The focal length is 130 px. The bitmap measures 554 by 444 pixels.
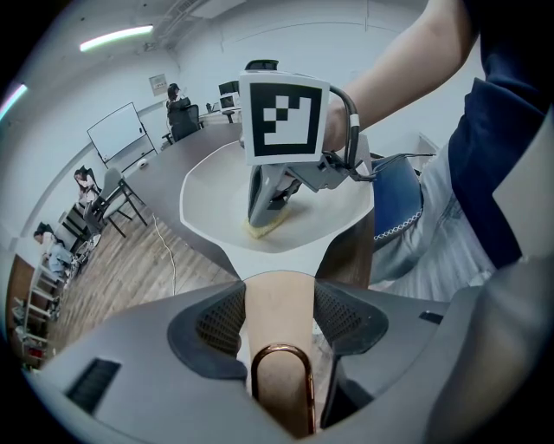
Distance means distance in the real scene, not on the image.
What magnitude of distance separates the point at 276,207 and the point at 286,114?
10.8 centimetres

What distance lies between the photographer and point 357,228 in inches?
9.16

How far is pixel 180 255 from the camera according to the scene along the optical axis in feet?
3.489

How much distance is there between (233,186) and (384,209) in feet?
1.240

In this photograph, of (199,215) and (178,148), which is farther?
(178,148)

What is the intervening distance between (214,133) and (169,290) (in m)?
1.277

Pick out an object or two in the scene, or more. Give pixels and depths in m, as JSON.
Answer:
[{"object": "thin yellow sponge", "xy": [265, 228], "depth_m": 0.210}]

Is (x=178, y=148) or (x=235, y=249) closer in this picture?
(x=235, y=249)

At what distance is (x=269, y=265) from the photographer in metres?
0.114

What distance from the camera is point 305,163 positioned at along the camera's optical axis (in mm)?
113

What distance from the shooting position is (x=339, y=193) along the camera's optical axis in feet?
0.759

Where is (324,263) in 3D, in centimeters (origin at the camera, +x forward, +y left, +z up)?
(19.7, -7.3, -7.0)

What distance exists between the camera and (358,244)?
8.39 inches

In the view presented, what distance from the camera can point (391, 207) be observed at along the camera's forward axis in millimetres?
271

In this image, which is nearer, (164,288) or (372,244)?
(372,244)

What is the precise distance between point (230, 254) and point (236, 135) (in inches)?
28.25

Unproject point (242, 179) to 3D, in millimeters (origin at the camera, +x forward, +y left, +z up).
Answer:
(296, 84, 93)

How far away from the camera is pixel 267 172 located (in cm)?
13.6
